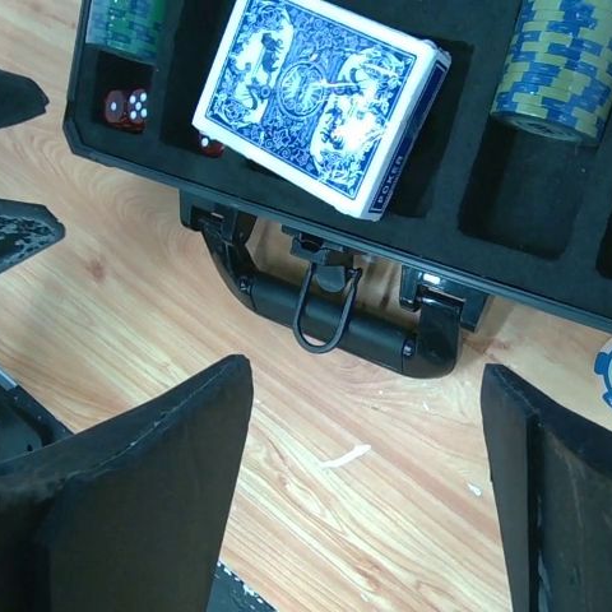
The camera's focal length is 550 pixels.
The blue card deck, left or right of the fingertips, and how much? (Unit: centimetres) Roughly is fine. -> Approximately 2 cm to the left.
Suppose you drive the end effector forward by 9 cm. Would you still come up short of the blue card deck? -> yep
